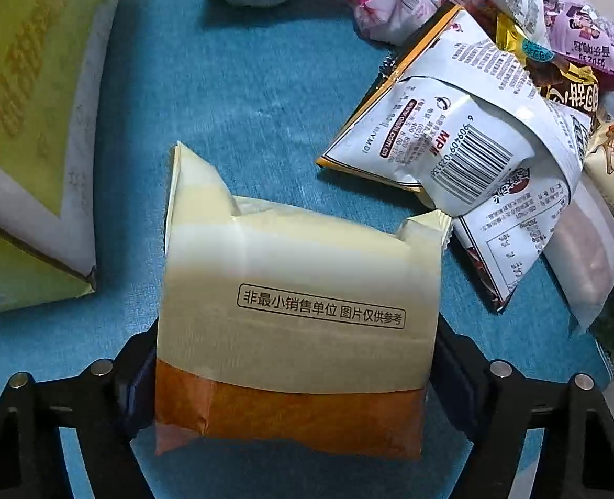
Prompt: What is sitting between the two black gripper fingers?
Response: A cream and orange-brown packet

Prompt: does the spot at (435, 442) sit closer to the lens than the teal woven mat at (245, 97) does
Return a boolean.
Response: True

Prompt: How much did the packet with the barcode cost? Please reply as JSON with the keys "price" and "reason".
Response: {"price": null, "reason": "I can't tell what it cost from the photo."}

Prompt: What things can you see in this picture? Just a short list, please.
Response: Snack packets, a green and white box or package, black gripper fingers, a blue cloth

